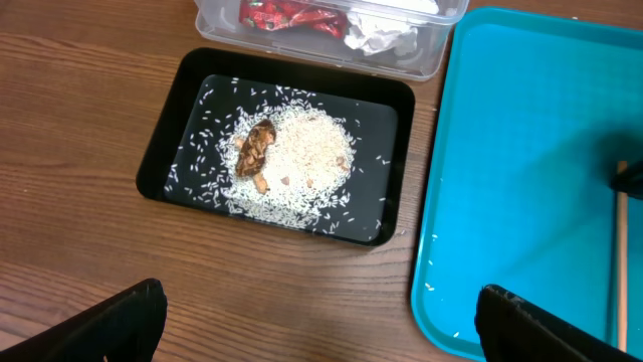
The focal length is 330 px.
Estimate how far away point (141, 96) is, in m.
0.406
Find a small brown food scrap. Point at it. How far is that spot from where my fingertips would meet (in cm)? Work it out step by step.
Where the fingertips would meet: pixel (319, 297), depth ≈ 9.5 cm
Small brown food scrap: pixel (262, 136), depth ≈ 36.7 cm
Forward = object depth − fingertip depth = 36.7 − 9.5 = 27.2 cm
Right of the fingertips ≈ -6.6 cm
Down from the fingertips ≈ -8.5 cm
Distance = √(forward² + right² + down²) = √(27.2² + (-6.6)² + (-8.5)²) = 29.3 cm
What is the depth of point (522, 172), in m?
0.363
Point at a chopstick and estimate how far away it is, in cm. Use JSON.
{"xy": [621, 196], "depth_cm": 35.0}
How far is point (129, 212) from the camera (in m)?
0.364
